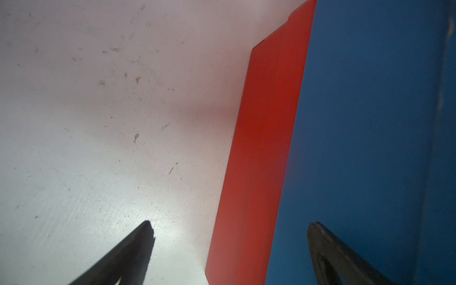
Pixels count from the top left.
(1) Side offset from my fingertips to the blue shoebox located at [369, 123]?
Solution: Just about 82mm right.
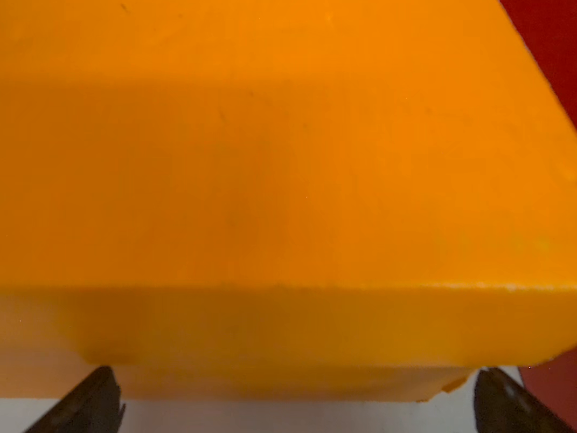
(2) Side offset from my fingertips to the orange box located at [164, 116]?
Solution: Just about 27mm left.
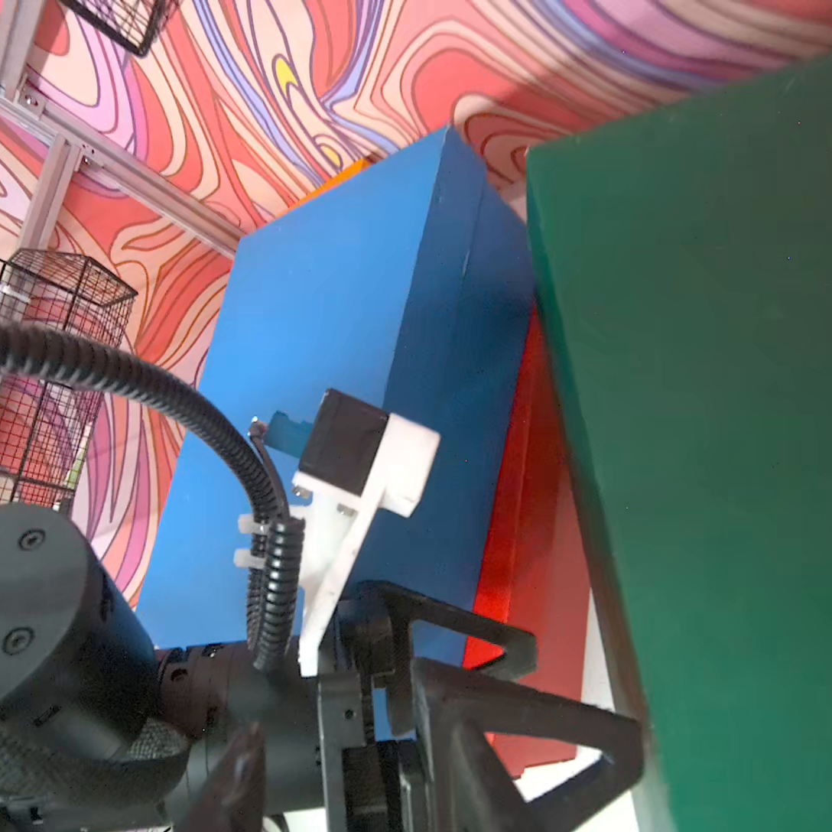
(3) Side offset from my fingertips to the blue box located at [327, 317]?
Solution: Just about 27mm left.
